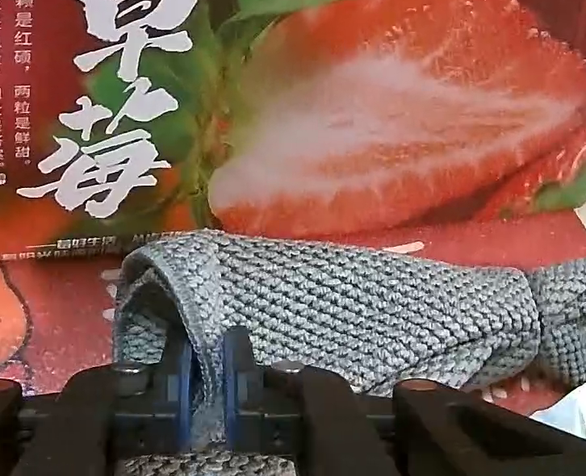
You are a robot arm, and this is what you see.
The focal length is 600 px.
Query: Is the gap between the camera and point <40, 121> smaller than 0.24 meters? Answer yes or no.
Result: Yes.
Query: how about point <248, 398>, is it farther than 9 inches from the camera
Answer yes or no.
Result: No.
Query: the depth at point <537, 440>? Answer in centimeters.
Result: The depth is 8 centimeters.
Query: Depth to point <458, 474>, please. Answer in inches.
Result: Approximately 3 inches.
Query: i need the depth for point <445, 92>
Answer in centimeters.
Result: 18 centimeters or so.
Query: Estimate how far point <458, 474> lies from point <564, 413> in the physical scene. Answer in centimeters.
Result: 15 centimeters
